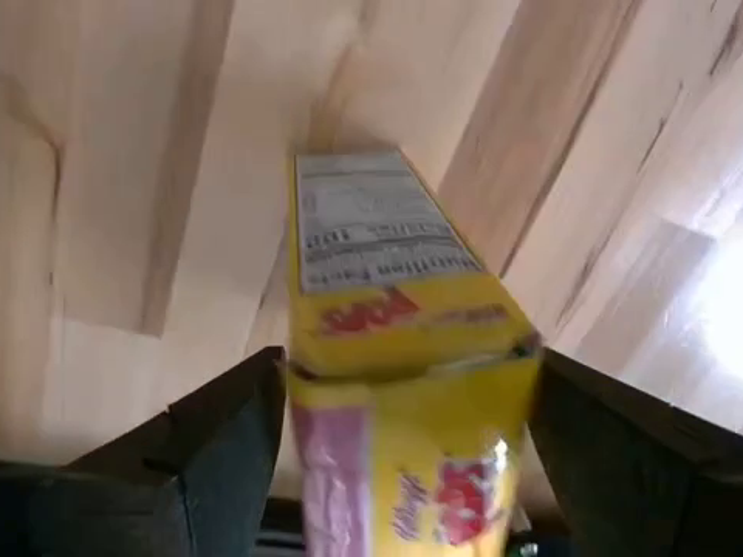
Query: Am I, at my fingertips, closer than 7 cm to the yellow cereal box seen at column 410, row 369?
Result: yes
